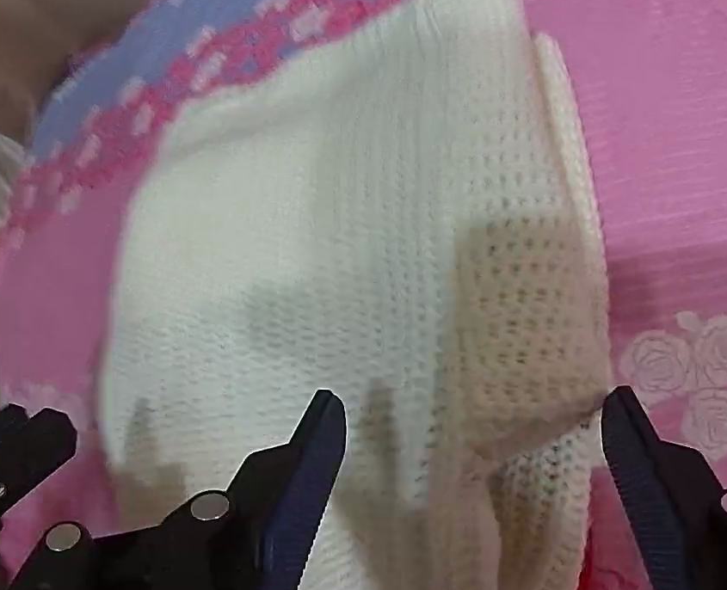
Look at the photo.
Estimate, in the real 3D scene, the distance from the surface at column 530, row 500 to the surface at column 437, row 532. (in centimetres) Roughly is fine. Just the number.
3
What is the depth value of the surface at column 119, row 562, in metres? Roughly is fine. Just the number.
0.07
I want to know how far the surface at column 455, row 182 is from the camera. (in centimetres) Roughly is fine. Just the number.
15
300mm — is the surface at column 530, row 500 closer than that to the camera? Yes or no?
yes
